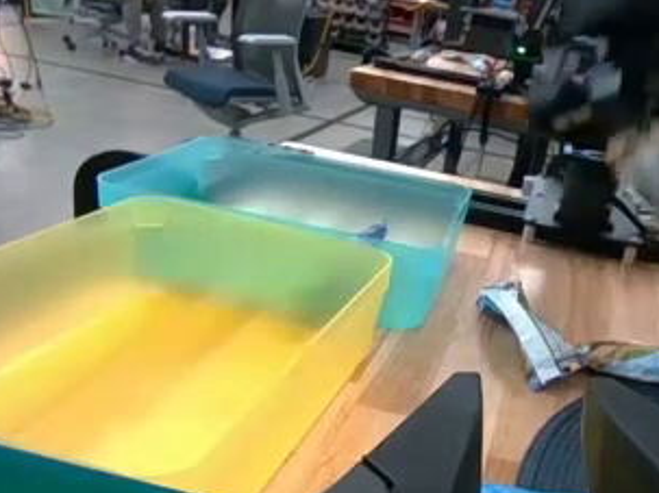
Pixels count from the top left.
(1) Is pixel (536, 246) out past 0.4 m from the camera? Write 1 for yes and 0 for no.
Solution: 1
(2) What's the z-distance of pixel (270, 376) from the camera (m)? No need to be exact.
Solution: 0.44 m
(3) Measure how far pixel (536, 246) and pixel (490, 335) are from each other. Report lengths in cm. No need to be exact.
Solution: 23 cm
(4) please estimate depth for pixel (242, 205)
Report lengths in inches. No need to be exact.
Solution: 29 in
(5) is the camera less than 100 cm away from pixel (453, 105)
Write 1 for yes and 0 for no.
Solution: 0
